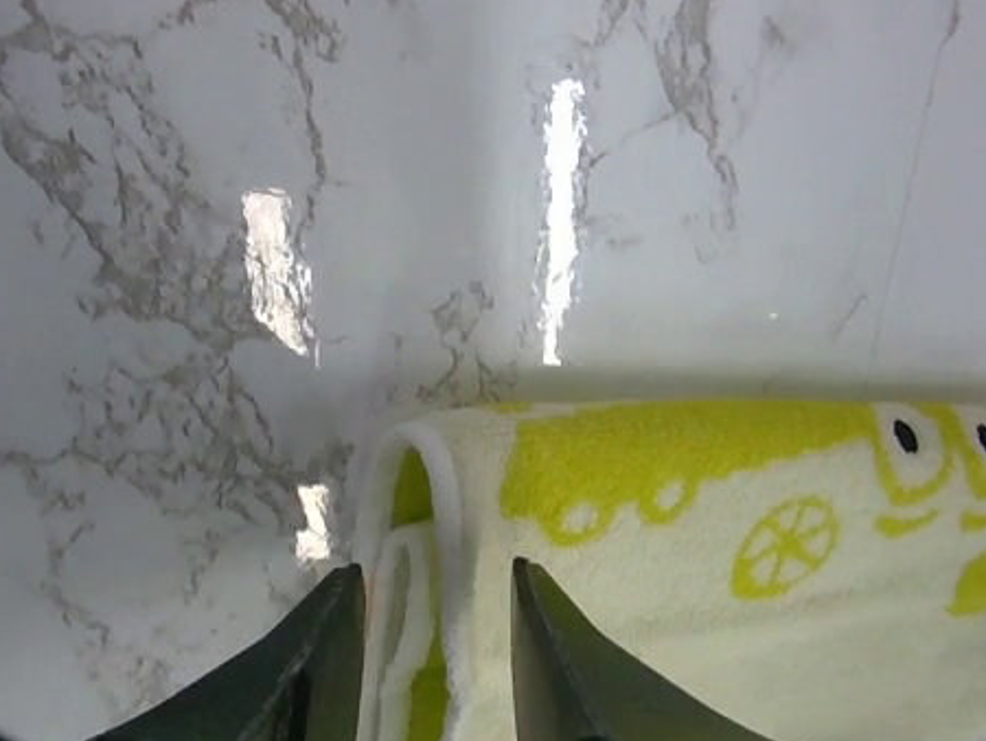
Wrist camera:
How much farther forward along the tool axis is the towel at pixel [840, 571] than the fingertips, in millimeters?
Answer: Approximately 37 millimeters.
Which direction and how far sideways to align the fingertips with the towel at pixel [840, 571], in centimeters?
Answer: 10.1 centimeters to the right.
